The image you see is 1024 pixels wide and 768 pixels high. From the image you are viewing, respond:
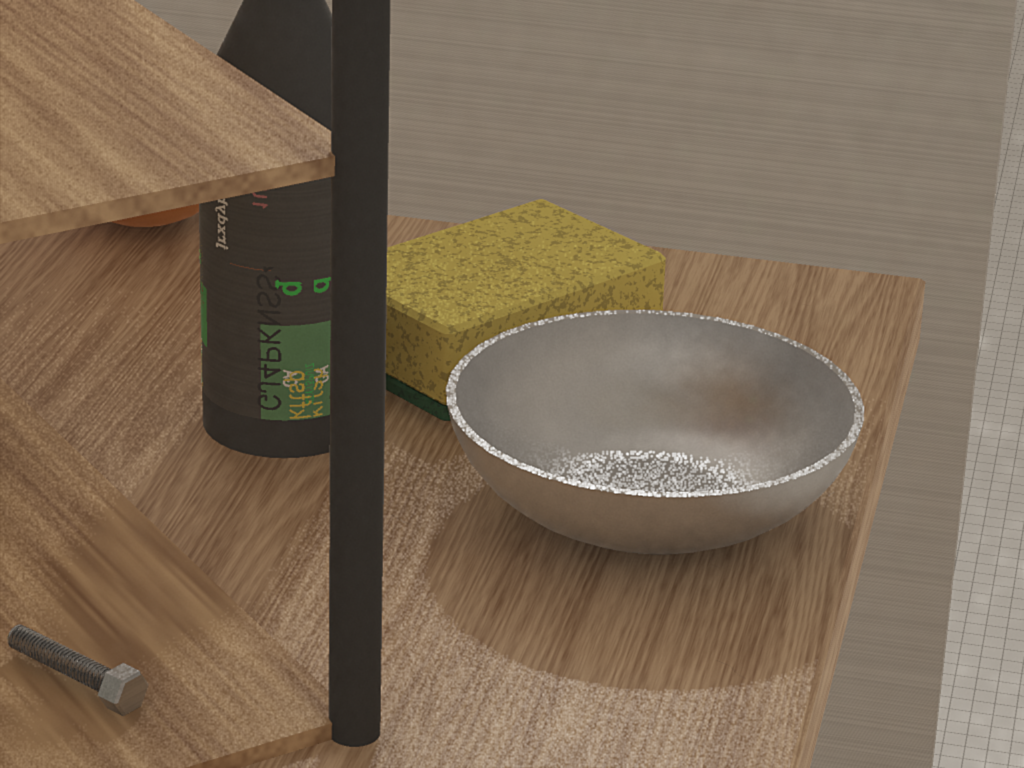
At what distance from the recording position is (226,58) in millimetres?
1009

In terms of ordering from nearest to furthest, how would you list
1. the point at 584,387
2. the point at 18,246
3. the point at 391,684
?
the point at 391,684 → the point at 584,387 → the point at 18,246

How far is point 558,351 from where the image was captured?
42.01 inches

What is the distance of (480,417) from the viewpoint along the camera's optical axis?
40.71 inches

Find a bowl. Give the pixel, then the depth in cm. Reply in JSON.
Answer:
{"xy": [653, 427], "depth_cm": 106.7}

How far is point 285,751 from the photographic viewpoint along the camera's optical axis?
88.6 centimetres

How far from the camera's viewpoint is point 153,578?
965 mm

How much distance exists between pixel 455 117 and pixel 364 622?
734 millimetres

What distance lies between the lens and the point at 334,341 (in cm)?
83.6

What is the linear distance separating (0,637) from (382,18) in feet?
0.832

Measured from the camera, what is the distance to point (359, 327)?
831 mm

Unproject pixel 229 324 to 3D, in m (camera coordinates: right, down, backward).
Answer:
(-0.097, -0.021, -1.038)

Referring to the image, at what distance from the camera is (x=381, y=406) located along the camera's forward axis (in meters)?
0.846

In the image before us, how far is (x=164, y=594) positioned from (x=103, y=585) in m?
0.020

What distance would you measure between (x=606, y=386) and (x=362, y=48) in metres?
0.300

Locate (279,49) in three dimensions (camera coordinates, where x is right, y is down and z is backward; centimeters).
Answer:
(-7.7, -11.1, -99.9)

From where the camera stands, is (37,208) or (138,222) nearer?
(37,208)

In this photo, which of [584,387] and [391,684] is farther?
[584,387]
